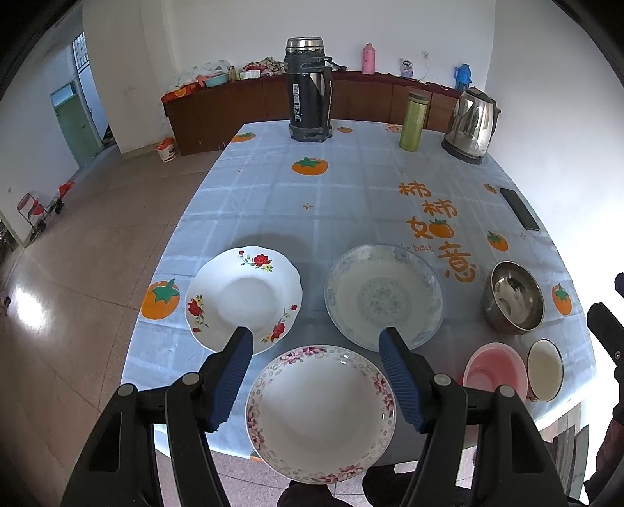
Query: How far would I have to move to get from the blue-patterned plate at pixel column 384, row 297 to the blue persimmon tablecloth at pixel column 351, row 203 in a straight line (mm)? Leave out the unit.
Result: 222
Query: Report the depth value at the red-flowered plate at pixel column 244, row 297. (Unit: mm) Leave out the unit.
Result: 353
Query: Which is farther away in this picture, the pink-flowered plate at pixel column 321, row 412 or the surface at column 148, row 419?
Result: pink-flowered plate at pixel column 321, row 412
Query: depth of the pink bowl at pixel column 494, row 371
(Unit: mm) Leave out the unit.
Result: 254
Query: I'd like the distance from the camera to the steel kettle at pixel column 471, row 125. (Unit: mm) Leave out the unit.
Result: 530
Query: For this image, determine the depth of the green flask at pixel column 414, row 121. (Unit: mm) Leave out the unit.
Result: 546
Query: Tell me if the black thermos at pixel column 309, row 90 is farther away than the blue-patterned plate at pixel column 384, row 297.
Result: yep
